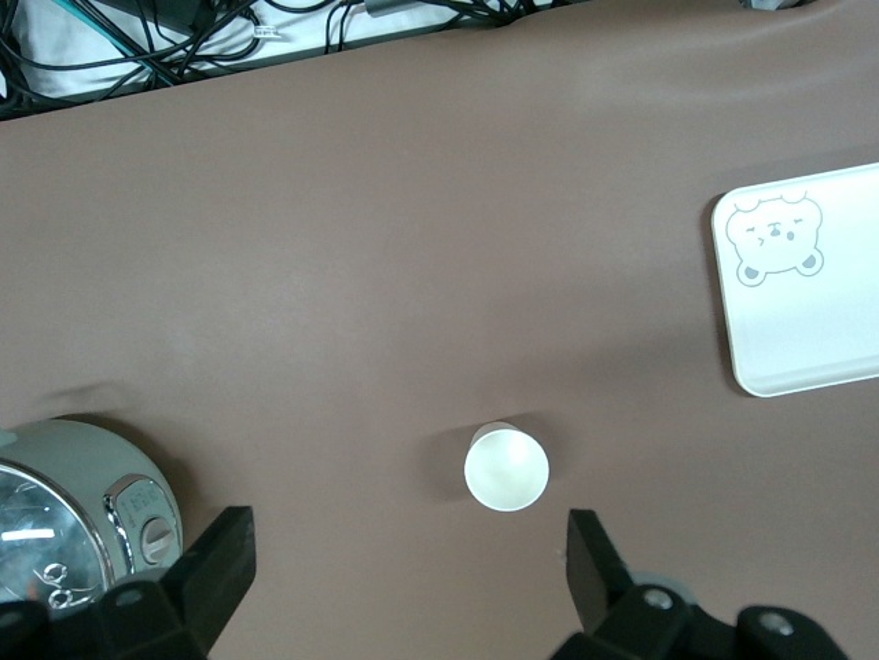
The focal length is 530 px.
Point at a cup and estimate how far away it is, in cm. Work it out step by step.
Pixel: (508, 464)
Edges: (469, 451), (544, 488)
Apparent span = √((544 − 469)² + (488 − 451)²) = 84 px
Real span ≈ 7.6 cm
Depth = focal length × real span / apparent span = 530 × 7.6 / 84 = 48.0 cm
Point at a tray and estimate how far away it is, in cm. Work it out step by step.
Pixel: (794, 239)
Edges: (792, 179), (823, 385)
Apparent span = √((823 − 792)² + (385 − 179)²) = 208 px
Real span ≈ 22.1 cm
Depth = focal length × real span / apparent span = 530 × 22.1 / 208 = 56.3 cm
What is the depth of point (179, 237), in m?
0.56
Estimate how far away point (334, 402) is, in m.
0.57
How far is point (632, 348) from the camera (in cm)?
56.6
